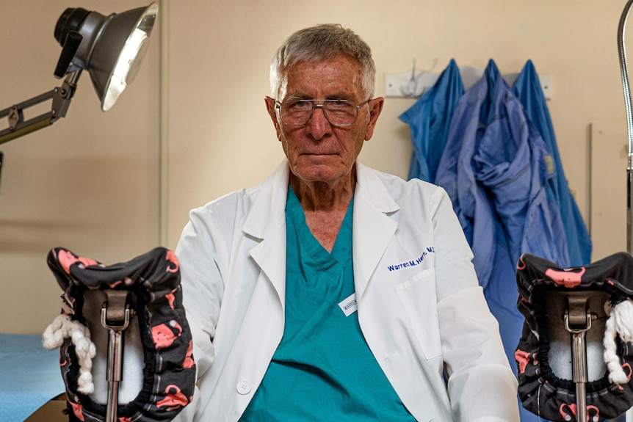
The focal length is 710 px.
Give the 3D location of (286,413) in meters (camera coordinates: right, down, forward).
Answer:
(-0.06, 0.37, 1.28)

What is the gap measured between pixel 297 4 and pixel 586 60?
100 centimetres

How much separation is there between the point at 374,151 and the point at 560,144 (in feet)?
2.09

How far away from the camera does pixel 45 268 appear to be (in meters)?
2.27

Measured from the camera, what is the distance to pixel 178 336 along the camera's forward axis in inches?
38.9

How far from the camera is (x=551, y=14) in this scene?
2.39m

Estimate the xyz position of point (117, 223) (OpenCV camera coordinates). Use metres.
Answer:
(-0.65, 0.04, 2.30)

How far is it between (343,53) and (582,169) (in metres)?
1.32

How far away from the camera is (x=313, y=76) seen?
142cm

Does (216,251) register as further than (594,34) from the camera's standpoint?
No

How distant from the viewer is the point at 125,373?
3.23 ft

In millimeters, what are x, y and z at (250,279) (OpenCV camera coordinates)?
(-133, 138, 1433)

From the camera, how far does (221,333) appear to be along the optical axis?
1.38 metres

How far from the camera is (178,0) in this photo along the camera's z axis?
7.56ft

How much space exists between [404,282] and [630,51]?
1.52 m

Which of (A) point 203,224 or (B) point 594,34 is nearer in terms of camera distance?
(A) point 203,224

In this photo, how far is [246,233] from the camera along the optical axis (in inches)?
57.8

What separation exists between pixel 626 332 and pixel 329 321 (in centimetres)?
59

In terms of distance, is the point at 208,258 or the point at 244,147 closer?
the point at 208,258

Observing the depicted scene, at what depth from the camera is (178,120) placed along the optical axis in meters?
2.32

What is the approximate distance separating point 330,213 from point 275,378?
1.26 ft
